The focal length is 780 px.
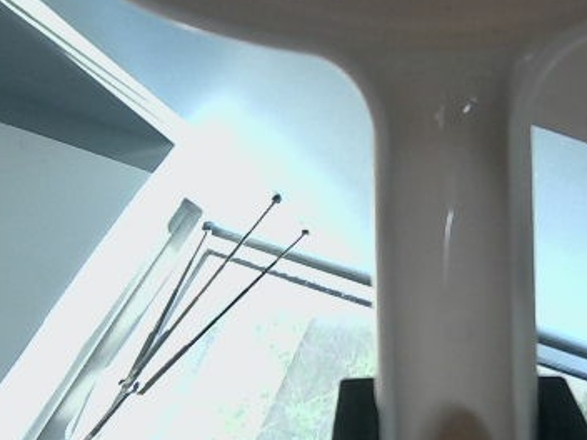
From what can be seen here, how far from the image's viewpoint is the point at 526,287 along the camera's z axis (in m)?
0.138

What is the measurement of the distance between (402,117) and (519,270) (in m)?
0.036

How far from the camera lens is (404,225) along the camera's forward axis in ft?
0.464

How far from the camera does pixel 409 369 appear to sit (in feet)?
0.455

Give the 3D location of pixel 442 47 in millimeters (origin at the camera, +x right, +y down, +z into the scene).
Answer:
(28, -32, 144)

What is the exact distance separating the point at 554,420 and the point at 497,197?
0.133 ft

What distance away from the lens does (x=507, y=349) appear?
0.135 meters

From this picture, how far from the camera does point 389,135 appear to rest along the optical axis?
0.474ft

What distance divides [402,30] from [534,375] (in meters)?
0.070

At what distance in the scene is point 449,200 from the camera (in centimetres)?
13.8

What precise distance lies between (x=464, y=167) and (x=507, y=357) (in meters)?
0.035

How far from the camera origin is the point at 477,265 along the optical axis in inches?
5.37

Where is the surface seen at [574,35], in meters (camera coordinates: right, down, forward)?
(0.052, -0.034, 0.139)

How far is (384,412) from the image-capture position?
0.461 feet

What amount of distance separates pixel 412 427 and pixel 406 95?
6.1 cm

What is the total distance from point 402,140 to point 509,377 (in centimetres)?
4.7

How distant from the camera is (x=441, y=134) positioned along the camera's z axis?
14.1 centimetres

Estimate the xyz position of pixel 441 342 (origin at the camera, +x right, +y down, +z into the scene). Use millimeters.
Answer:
(26, 22, 137)
